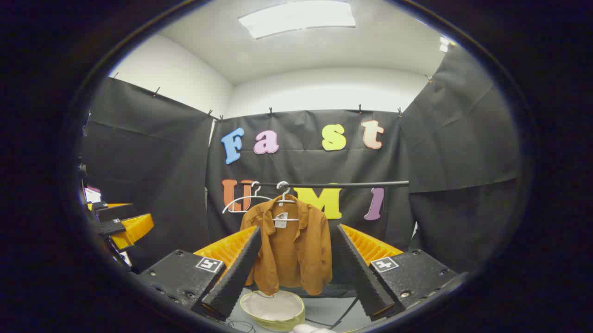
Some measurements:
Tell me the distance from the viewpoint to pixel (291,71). Relative to the camera, pixel (291,71) sits at a depth of 187.1cm.
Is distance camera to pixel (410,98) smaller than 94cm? no
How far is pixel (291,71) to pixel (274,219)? The distance separating pixel (291,71) and pixel (274,219) is roughly 238.1cm.
